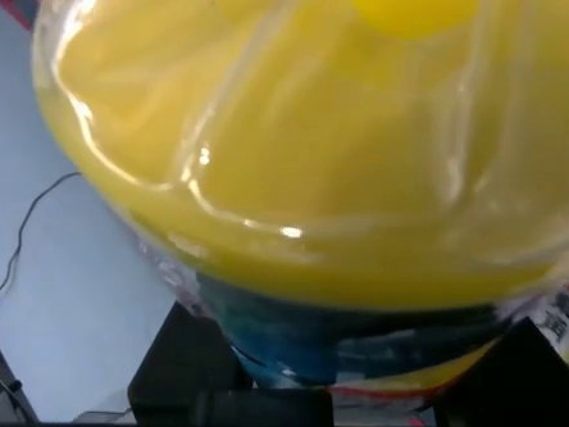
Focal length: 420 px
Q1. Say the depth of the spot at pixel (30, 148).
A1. 169.7 centimeters.

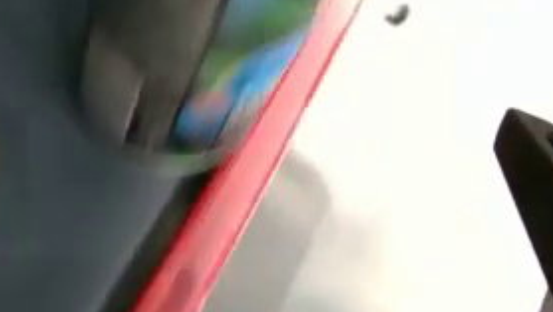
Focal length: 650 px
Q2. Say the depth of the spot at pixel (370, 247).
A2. 128.5 centimeters.

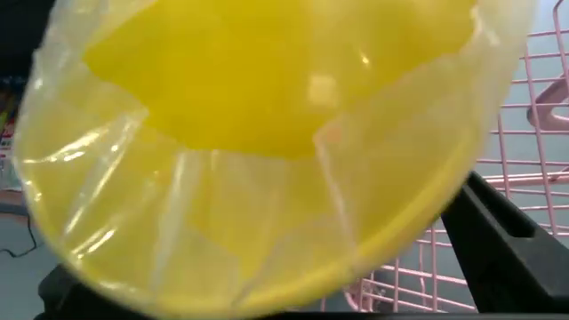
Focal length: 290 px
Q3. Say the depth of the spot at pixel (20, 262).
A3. 132.1 centimeters.

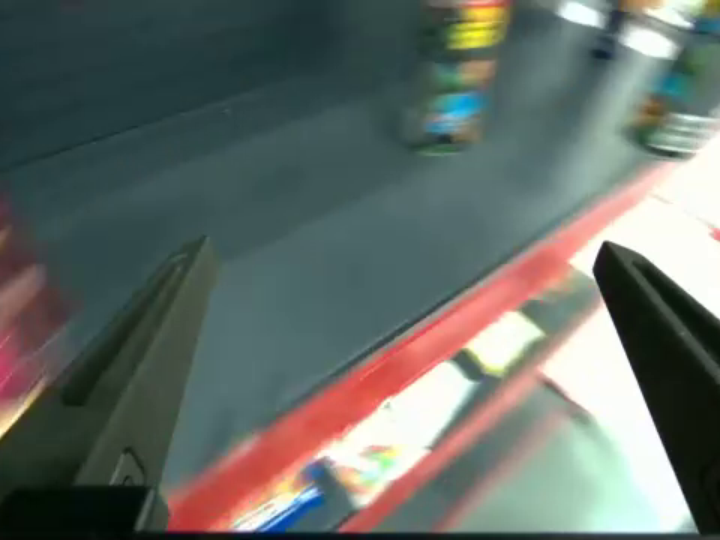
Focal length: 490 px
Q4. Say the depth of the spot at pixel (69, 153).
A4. 42.4 centimeters.

